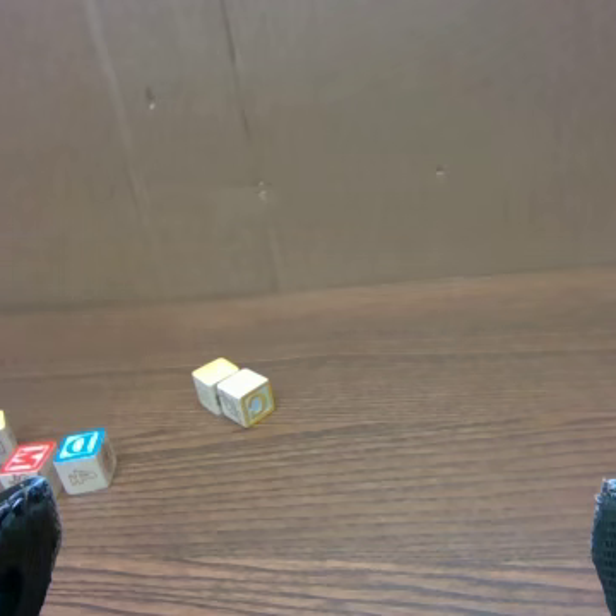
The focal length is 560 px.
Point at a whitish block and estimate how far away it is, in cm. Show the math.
Pixel: (245, 390)
Endpoints: (222, 412), (269, 384)
Apparent size = sqrt((269 - 222)^2 + (412 - 384)^2) = 55 px
Actual size: about 4.4 cm
Distance from the camera = focal length * actual size / apparent size = 560 * 4.4 / 55 = 44.8 cm
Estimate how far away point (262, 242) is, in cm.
63.9
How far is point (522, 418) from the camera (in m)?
0.40
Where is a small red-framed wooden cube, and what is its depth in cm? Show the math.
Pixel: (28, 464)
Endpoints: (0, 467), (53, 467)
Apparent size = 53 - 0 = 53 px
Actual size: about 3.8 cm
Distance from the camera = focal length * actual size / apparent size = 560 * 3.8 / 53 = 40.2 cm
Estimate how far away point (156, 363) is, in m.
0.55
